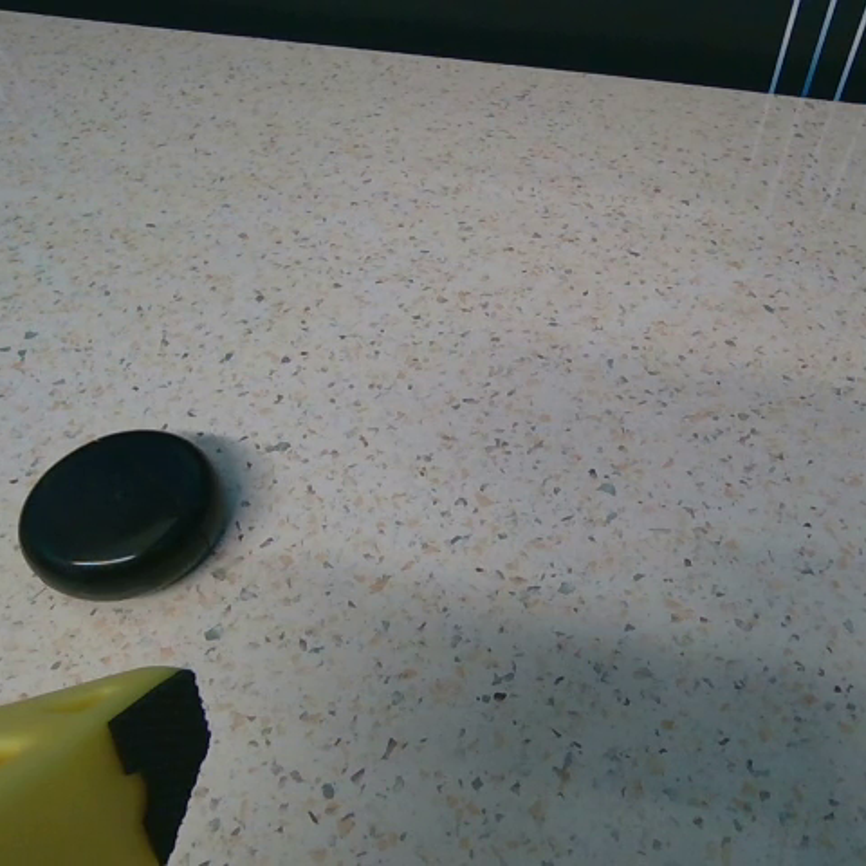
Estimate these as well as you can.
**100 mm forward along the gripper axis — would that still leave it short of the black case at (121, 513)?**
Nope.

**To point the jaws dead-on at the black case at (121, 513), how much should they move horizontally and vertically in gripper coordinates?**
107 mm left; 24 mm down.

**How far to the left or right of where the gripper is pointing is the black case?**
107 mm left.

